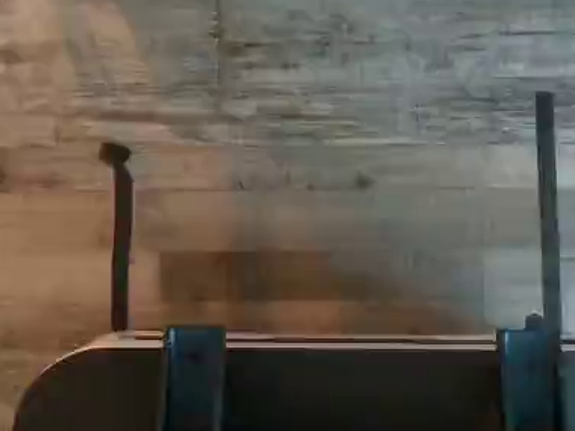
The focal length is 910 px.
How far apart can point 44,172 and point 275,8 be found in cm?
30.9

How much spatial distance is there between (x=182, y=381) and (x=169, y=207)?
1.334 feet

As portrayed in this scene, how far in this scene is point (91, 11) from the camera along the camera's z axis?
1.003m

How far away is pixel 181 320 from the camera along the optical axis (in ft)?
3.256

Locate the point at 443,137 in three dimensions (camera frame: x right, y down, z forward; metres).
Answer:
(0.170, -0.085, 0.989)

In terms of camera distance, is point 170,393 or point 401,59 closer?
point 170,393

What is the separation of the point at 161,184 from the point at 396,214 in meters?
0.259

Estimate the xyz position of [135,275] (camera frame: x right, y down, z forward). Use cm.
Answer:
(-16.5, 6.5, 99.6)

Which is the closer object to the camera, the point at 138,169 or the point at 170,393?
the point at 170,393

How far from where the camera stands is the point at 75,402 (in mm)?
641

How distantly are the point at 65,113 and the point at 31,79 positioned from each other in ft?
0.174

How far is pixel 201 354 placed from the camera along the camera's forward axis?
0.615m

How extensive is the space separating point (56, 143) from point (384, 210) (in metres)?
0.365

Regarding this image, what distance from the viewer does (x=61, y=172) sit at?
3.286 ft

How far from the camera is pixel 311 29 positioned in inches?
39.17

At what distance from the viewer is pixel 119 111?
1.000 m

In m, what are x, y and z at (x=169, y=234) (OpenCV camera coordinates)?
(-0.129, 0.021, 0.996)

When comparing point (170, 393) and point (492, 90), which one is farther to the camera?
point (492, 90)

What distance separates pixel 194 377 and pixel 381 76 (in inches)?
19.21

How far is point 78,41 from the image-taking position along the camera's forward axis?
1.003m

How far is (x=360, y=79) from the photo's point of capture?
993 millimetres
